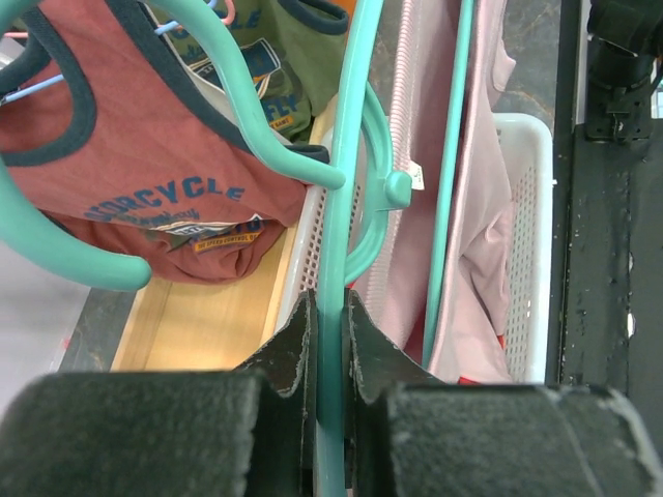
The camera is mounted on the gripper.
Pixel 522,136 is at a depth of 17.5 inches.
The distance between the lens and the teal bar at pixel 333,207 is 4.9 inches.
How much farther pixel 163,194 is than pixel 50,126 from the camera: 3.2 inches.
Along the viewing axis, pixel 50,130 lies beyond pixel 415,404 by 11.4 inches.
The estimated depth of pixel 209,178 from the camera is 15.6 inches.
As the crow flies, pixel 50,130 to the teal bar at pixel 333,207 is 12.4 inches.
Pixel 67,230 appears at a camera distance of 18.8 inches.
